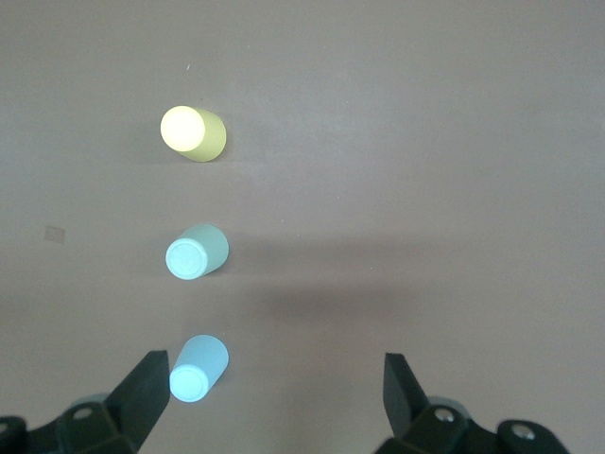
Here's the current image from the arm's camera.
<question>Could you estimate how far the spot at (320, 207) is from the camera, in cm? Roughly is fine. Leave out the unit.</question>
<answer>55</answer>
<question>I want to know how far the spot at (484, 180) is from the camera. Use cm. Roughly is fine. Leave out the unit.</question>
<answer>55</answer>
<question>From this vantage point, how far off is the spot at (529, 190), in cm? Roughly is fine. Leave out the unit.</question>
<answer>55</answer>
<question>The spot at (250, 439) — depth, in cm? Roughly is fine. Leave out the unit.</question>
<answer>61</answer>
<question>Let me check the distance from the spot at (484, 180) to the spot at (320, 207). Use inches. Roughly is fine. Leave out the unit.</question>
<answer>10</answer>
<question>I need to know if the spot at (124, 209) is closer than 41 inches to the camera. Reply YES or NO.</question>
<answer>YES.</answer>
